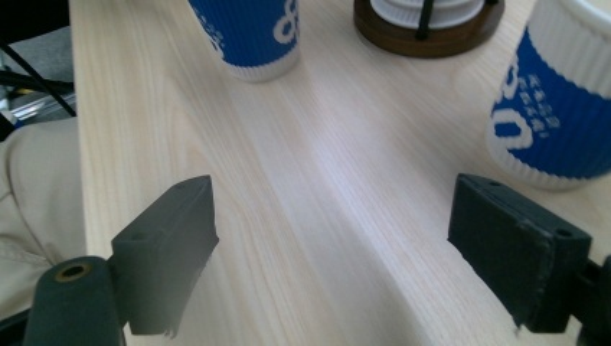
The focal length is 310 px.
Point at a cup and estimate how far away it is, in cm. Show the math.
Position in the image: (251, 26)
Opposite edges: (211, 41), (297, 41)
Apparent size = 297 - 211 = 86 px
Physical size: about 5.5 cm
Depth = focal length * physical size / apparent size = 310 * 5.5 / 86 = 19.8 cm
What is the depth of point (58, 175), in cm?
31.1
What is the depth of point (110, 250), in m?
0.170
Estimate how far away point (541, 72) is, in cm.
11.8
